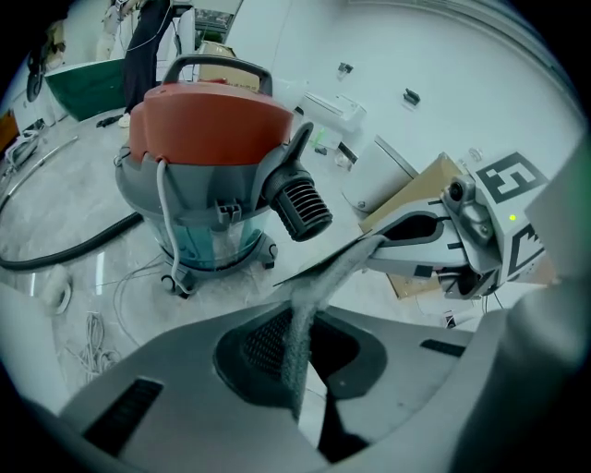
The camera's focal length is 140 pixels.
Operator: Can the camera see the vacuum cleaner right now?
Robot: Yep.
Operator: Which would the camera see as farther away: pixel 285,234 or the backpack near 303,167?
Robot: Not found.
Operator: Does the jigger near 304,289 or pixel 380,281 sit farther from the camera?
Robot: No jigger visible.
